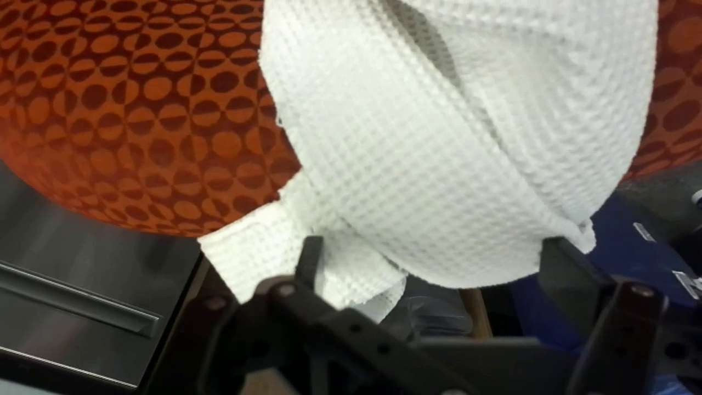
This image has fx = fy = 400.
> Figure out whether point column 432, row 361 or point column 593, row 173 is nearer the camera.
point column 432, row 361
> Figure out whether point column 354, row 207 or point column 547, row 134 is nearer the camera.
point column 547, row 134
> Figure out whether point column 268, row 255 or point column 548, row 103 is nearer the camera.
point column 548, row 103
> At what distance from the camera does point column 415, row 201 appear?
15.0 centimeters
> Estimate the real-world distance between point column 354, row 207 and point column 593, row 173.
8.6 centimeters
